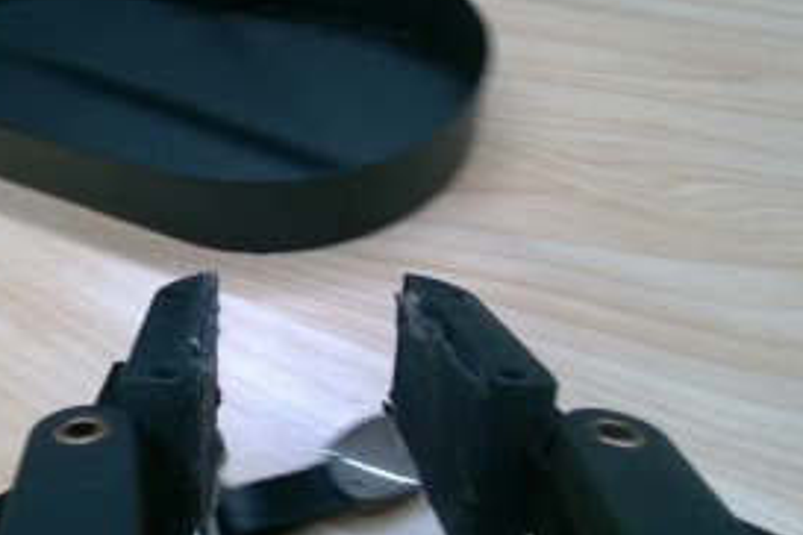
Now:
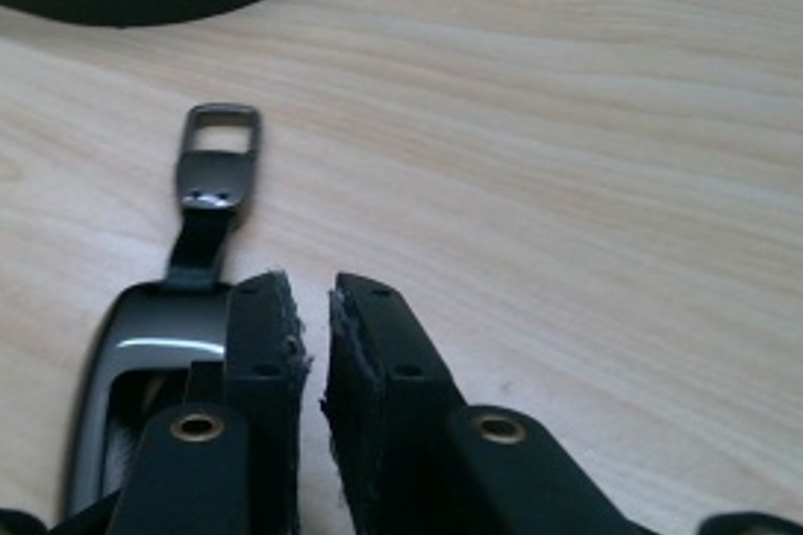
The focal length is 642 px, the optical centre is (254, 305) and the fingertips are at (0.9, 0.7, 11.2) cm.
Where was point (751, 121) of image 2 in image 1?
out of view
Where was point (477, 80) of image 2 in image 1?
[649, 318]
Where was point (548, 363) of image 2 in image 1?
out of view
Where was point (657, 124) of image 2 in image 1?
out of view
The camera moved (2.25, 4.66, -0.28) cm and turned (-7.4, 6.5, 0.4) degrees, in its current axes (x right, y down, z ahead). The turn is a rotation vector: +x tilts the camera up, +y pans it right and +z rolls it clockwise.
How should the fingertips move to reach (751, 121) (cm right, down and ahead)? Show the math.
In image 1: out of view, so can't triangulate
Estimated depth ≈ 18.0 cm
Right of the camera ≈ 14.1 cm
Down from the camera ≈ -5.2 cm
Offset = (right, down, depth) − fingertips = (14.1, -5.2, 18.0) − (0.9, 0.7, 11.2) = (13.2, -5.9, 6.8) cm
Between the fingers? no
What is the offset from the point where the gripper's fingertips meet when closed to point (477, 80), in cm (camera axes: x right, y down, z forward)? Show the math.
In image 1: (649, 318)
Lens distortion: small
Without the rotation = (649, 318) rotated by (7.4, -6.5, -0.4) degrees = (556, 234)
Shift in y = 234 − 80 = 154 px
Pixels from centre = 234 − 305 = -71 px
Depth = (focal length × move down − pixels from centre × move ahead) ÷ shift = (642 × 4.66 − (-71) × (-0.28)) ÷ 154 = (2991.72 − 19.88) ÷ 154 = 2971.84 ÷ 154 = 19.3 cm
Right of the camera = (x − centre x) × depth ÷ focal length = (477 − 254) × 19.3 ÷ 642 = 6.7 cm
Down from the camera = (y − centre y) × depth ÷ focal length = (80 − 305) × 19.3 ÷ 642 = -6.8 cm
Offset = (right, down, depth) − fingertips = (6.7, -6.8, 19.3) − (0.9, 0.7, 11.2) = (5.8, -7.5, 8.1) cm
Between the fingers? no
